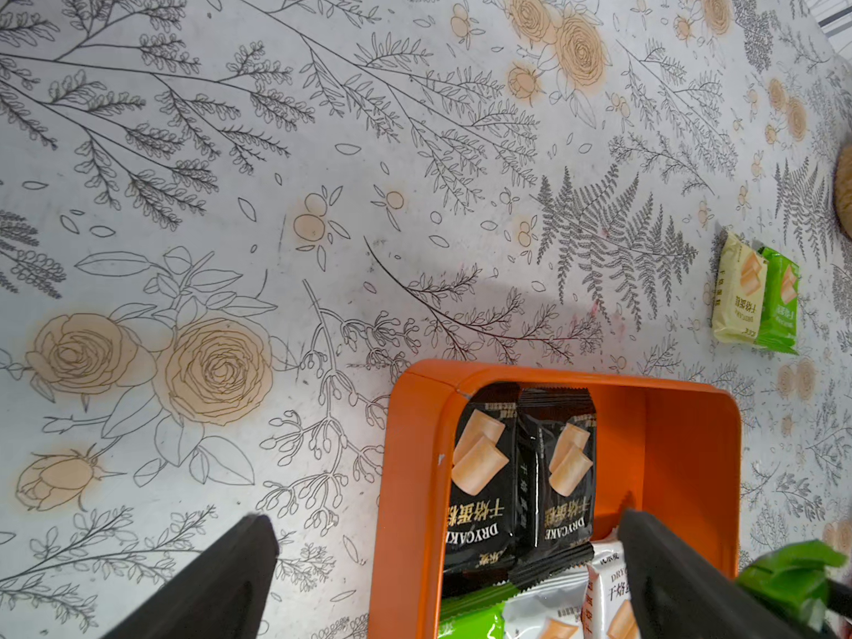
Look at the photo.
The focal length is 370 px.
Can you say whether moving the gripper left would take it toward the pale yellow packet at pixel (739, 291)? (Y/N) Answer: N
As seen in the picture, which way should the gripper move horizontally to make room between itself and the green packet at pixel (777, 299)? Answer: Left
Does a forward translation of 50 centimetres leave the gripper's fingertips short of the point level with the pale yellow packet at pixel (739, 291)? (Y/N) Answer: N
